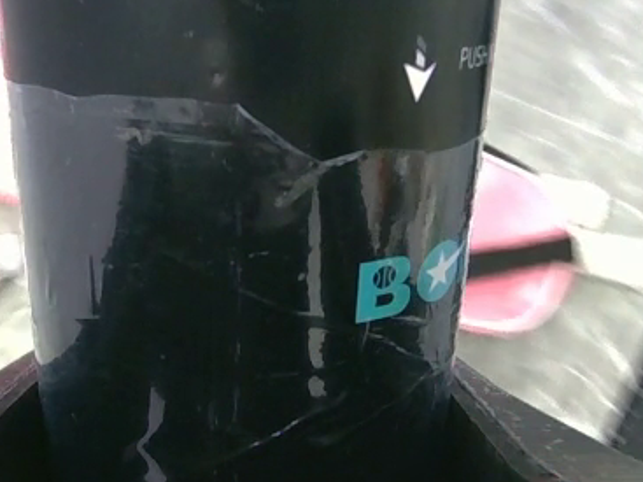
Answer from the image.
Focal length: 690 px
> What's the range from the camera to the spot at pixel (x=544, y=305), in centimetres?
~38.0 centimetres
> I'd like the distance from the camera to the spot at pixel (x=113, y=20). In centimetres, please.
~6.5 centimetres
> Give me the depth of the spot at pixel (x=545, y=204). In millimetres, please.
~403 millimetres
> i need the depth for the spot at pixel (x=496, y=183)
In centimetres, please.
~41.1 centimetres
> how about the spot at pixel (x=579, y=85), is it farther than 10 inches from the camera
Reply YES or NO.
YES
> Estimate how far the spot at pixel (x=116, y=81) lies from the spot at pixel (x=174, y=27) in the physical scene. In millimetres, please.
~8 millimetres
